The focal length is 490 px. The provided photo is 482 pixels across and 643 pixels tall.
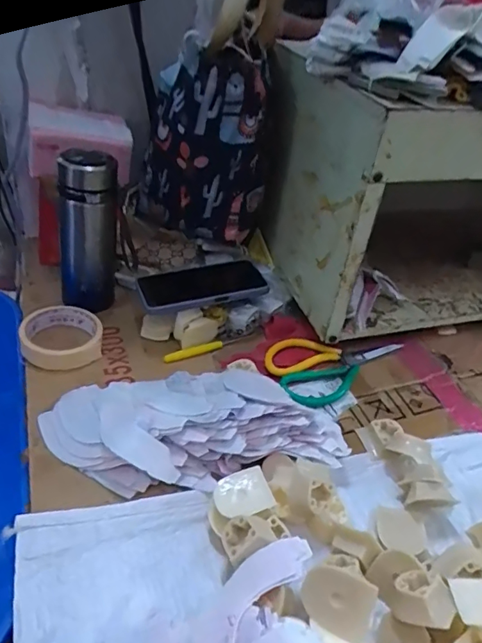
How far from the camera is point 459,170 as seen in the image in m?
0.507

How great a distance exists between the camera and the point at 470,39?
1.457ft

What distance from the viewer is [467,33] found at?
1.440 ft

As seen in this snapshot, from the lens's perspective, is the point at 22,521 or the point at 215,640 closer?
the point at 215,640

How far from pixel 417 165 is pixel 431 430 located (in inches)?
11.43

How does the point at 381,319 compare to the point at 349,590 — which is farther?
the point at 381,319

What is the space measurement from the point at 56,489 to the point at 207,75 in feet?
1.463

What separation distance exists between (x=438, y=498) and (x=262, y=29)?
0.572m

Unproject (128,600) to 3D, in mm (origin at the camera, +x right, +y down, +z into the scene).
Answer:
(-88, 217, 378)

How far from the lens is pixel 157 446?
18.06 inches

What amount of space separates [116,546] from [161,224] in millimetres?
413

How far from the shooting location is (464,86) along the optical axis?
46.9 centimetres

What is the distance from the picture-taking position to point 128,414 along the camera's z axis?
473 mm

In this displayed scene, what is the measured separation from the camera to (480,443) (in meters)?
0.549

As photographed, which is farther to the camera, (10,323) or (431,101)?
(10,323)

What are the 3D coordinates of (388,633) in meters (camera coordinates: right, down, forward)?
(0.111, 0.236, 0.368)

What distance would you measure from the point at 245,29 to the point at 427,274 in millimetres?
424

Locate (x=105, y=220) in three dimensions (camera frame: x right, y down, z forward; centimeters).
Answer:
(-16.8, -12.5, 60.3)

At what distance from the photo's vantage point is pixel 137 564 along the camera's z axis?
40.8 cm

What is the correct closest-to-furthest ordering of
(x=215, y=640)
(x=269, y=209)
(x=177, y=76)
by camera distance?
1. (x=215, y=640)
2. (x=177, y=76)
3. (x=269, y=209)

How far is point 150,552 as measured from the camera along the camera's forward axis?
1.378ft

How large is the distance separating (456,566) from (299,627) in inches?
5.83

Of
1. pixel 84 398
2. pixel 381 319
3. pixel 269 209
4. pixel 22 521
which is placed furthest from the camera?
pixel 269 209
